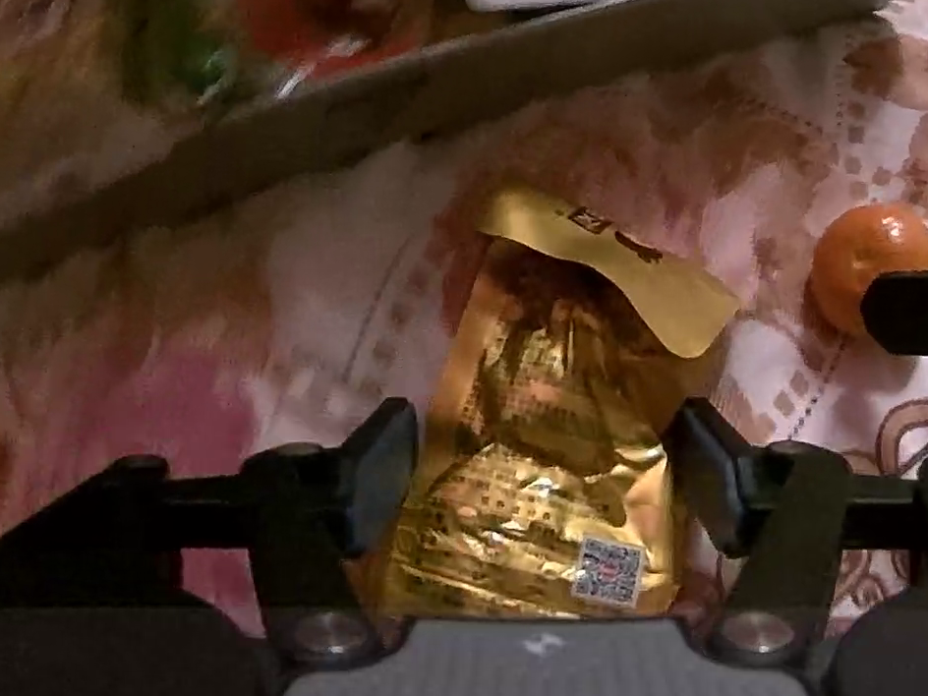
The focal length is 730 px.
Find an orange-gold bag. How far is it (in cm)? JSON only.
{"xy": [539, 504], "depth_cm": 13.2}
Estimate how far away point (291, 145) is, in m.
0.166
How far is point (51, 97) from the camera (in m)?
0.133
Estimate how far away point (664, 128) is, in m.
0.194
